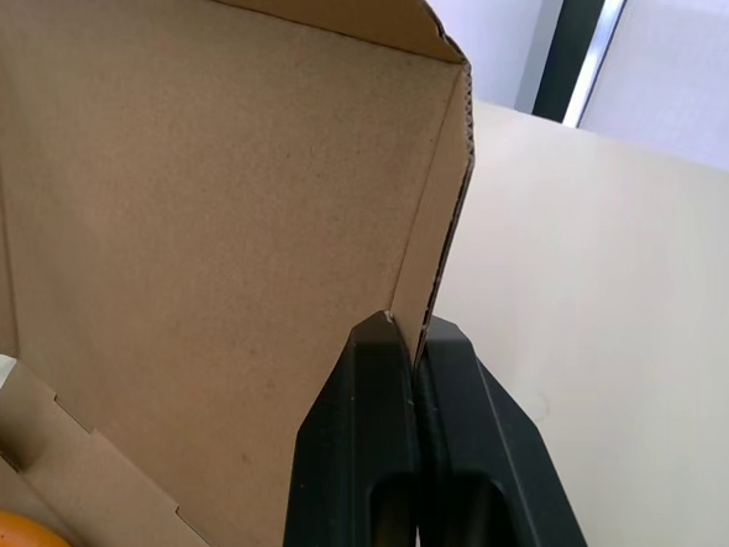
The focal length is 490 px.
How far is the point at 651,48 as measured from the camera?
24.45 inches

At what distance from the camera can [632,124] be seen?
0.678 meters

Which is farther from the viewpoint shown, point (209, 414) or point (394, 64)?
point (209, 414)

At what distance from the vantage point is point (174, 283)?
0.487ft

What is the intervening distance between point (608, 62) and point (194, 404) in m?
0.710

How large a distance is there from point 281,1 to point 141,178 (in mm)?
73

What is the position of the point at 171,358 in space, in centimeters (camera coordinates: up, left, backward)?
(-2.8, 6.3, -15.7)

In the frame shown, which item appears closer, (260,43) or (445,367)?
(445,367)

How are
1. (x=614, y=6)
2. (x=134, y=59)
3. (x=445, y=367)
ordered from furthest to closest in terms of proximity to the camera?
(x=614, y=6) → (x=134, y=59) → (x=445, y=367)

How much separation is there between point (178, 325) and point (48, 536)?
0.307ft

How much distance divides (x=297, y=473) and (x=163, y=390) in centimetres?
12.1

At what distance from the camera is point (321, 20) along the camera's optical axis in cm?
10.6

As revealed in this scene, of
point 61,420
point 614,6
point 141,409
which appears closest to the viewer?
point 141,409

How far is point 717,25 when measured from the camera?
573 mm

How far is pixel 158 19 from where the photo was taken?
13.7 centimetres

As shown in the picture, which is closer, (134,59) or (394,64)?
(394,64)

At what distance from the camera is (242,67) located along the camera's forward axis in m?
0.125

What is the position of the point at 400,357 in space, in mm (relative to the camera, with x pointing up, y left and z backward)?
(-12, -5, -72)

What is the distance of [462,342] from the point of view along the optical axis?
7.6 centimetres

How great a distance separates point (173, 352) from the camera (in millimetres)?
156

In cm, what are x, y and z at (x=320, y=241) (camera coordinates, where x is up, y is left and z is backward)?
(0.8, 1.1, -11.8)

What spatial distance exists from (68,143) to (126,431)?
0.363 ft

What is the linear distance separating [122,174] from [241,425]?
0.290 ft
